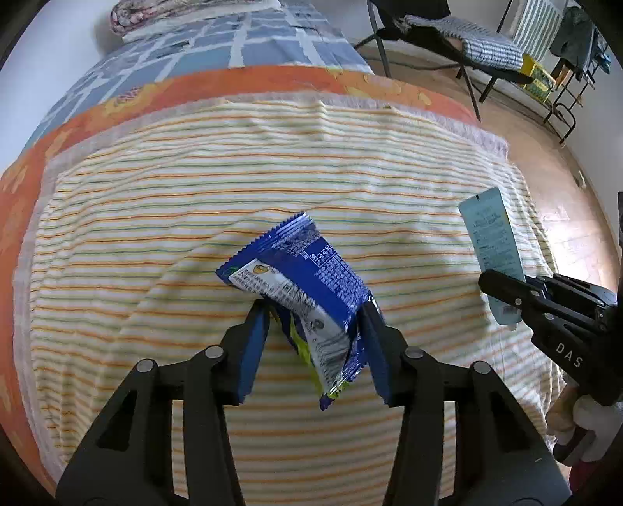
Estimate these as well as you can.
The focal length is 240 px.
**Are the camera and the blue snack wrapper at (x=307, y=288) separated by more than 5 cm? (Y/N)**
Y

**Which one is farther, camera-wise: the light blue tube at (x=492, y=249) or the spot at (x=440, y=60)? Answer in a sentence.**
Comparing the light blue tube at (x=492, y=249) with the spot at (x=440, y=60), the object at greater depth is the spot at (x=440, y=60).

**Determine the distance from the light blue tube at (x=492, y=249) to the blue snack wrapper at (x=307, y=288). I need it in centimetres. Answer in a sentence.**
Measured point to point, the light blue tube at (x=492, y=249) and the blue snack wrapper at (x=307, y=288) are 13.3 cm apart.

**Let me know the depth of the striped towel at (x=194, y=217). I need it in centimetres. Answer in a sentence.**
The estimated depth of the striped towel at (x=194, y=217) from the camera is 14.5 cm.

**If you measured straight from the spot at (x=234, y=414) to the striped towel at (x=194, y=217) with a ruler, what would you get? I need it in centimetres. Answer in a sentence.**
Going straight from the spot at (x=234, y=414) to the striped towel at (x=194, y=217) covers 12.4 cm.

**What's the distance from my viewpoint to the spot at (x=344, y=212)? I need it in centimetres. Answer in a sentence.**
Relative to the camera, the spot at (x=344, y=212) sits at a depth of 16.1 cm.

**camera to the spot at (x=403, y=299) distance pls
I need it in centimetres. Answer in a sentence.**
In this image, the depth of the spot at (x=403, y=299) is roughly 14.1 cm.

